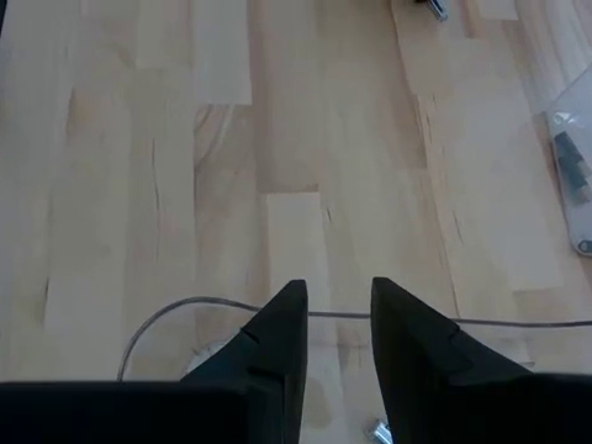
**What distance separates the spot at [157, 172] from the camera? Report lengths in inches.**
11.3 inches

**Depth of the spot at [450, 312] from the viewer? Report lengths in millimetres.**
282 millimetres

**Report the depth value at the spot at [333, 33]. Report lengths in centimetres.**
35.7 centimetres

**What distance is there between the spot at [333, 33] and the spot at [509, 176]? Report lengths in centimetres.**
19.5 centimetres

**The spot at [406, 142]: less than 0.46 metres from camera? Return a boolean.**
true

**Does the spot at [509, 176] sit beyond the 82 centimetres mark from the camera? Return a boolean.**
false

